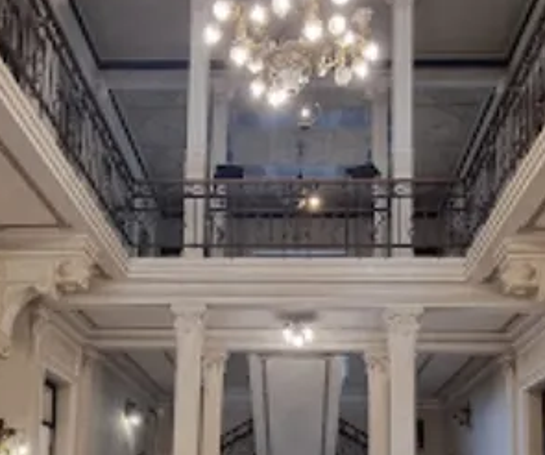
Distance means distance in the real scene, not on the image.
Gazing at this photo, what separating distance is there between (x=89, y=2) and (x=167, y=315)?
3.68 m

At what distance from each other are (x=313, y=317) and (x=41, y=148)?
5002 millimetres

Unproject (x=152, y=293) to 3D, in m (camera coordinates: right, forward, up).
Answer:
(-1.11, 11.04, -0.60)

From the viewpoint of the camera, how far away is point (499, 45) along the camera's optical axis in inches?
560

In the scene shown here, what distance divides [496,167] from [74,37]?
16.2 feet

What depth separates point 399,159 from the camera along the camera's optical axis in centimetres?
1168

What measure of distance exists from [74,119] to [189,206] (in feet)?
4.58

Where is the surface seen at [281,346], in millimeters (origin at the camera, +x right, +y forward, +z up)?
(98, 12796, -1269)

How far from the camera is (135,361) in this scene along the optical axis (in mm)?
16005

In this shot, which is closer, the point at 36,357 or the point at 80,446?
the point at 36,357

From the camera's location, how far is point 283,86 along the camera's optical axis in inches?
284

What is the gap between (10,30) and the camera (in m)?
9.97

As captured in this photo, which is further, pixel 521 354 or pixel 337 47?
pixel 521 354

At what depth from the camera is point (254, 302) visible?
11.0 m

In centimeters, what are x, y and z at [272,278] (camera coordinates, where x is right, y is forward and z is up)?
(0, 1081, -46)

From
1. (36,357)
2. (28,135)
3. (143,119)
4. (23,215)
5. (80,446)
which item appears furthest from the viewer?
(143,119)

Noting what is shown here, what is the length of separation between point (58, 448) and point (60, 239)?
4589 mm

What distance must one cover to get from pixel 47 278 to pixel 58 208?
3.28 feet

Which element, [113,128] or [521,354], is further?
[113,128]

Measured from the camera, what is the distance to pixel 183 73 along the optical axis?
14.6m

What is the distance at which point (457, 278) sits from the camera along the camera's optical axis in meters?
10.8

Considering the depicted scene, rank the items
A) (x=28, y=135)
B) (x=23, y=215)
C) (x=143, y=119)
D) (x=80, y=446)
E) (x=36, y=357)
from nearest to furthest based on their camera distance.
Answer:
(x=28, y=135)
(x=23, y=215)
(x=36, y=357)
(x=80, y=446)
(x=143, y=119)

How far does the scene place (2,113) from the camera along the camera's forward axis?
261 inches
